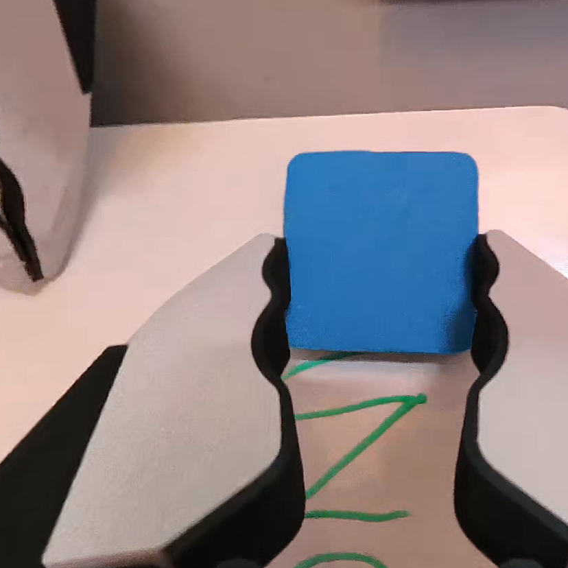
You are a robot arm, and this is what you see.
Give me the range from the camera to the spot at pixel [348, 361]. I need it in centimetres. 15.4
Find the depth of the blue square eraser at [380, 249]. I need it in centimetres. 13.2
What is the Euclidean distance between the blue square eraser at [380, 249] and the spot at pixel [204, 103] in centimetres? 8.1
